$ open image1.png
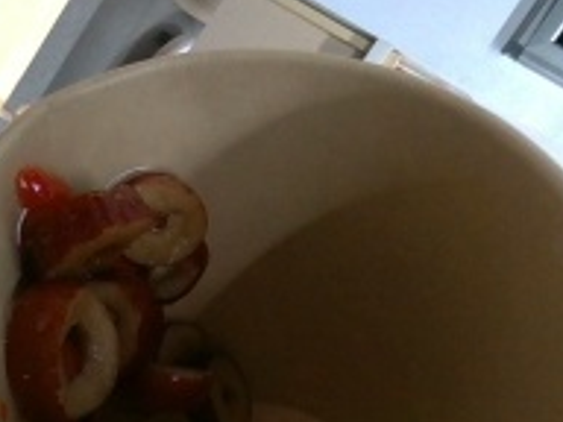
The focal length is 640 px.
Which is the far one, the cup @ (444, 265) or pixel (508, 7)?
pixel (508, 7)
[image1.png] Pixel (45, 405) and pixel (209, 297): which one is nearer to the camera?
pixel (45, 405)
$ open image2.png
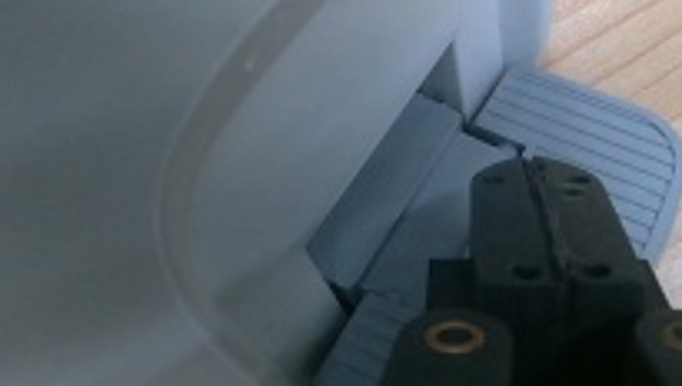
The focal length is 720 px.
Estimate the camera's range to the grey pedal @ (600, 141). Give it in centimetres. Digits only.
12.3
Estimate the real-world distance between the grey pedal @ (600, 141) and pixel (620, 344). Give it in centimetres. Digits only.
5.9
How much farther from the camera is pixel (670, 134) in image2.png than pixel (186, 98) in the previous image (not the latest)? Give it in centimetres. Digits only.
2.4
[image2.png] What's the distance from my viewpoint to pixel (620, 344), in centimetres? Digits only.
7.3
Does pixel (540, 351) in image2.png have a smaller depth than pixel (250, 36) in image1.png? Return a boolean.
true
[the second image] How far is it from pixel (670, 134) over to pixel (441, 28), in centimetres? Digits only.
5.1
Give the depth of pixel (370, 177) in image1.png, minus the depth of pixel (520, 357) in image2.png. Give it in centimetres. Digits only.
3.3
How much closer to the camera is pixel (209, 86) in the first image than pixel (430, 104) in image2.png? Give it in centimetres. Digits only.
2.8
